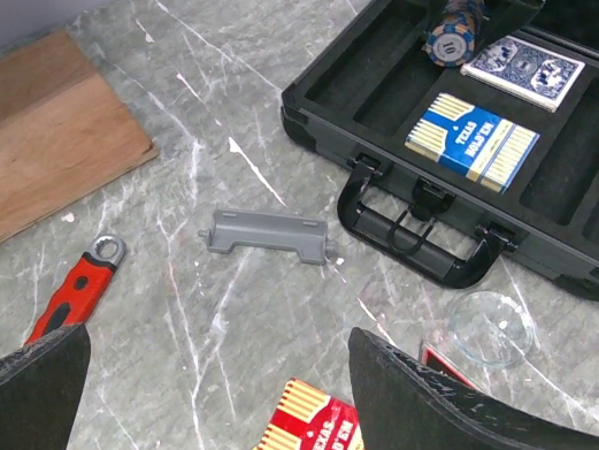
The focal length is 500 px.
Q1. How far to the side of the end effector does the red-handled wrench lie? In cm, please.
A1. My estimate is 13.1 cm left.

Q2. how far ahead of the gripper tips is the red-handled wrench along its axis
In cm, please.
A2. Still 17.4 cm.

